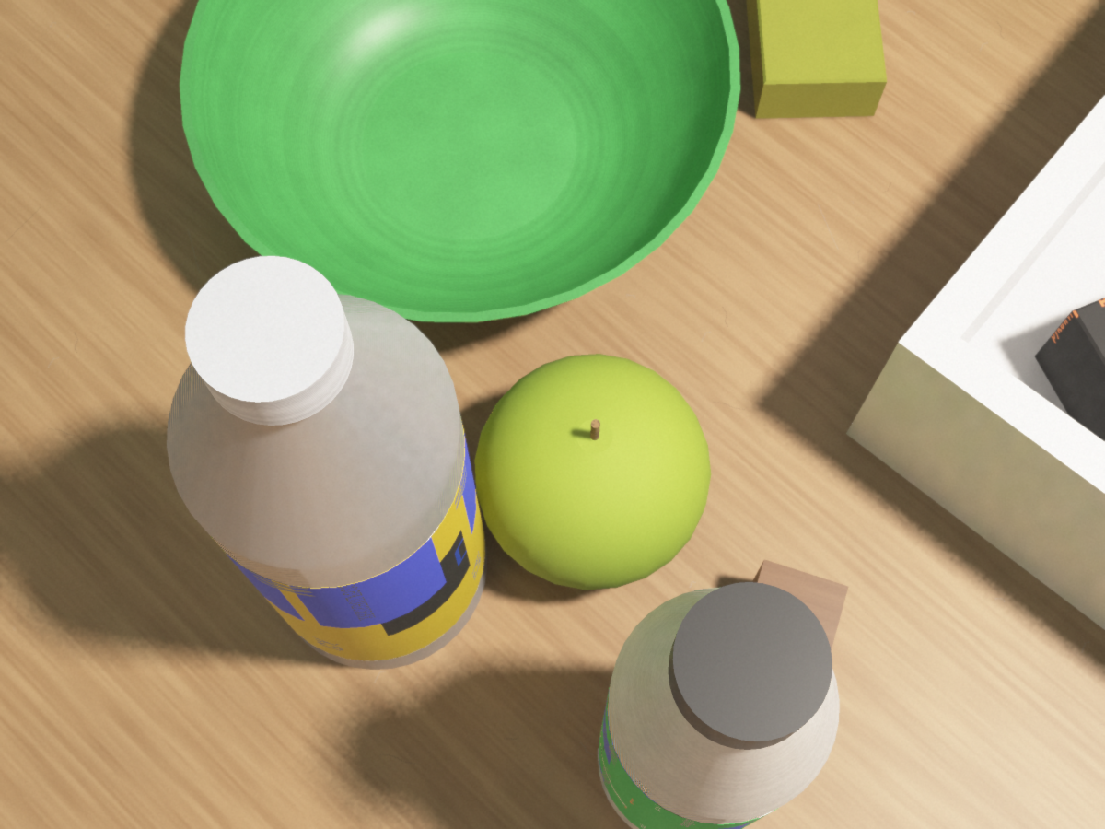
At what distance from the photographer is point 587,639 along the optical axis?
0.430 meters

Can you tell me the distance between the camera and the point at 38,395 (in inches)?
18.05

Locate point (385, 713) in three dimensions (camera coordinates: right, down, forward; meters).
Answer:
(-0.050, 0.089, 0.423)

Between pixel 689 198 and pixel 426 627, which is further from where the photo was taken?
pixel 689 198

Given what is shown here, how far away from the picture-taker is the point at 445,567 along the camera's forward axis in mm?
361

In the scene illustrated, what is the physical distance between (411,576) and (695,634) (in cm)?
9.6

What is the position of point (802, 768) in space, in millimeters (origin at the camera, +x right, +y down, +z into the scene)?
(53, 75, 298)

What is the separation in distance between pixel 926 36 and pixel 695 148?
0.377 feet

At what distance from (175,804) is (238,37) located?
24.3cm

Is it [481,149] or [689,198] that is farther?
[481,149]

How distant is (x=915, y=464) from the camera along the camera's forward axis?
17.08 inches

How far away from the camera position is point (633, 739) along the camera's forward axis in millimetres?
303

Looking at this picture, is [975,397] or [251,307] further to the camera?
[975,397]

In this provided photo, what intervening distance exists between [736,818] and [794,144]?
0.262 meters

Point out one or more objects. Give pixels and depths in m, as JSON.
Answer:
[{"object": "bottle", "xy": [329, 462], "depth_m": 0.290}]

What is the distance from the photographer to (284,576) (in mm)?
317

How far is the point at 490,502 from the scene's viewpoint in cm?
39.9

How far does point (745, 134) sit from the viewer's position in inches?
19.29
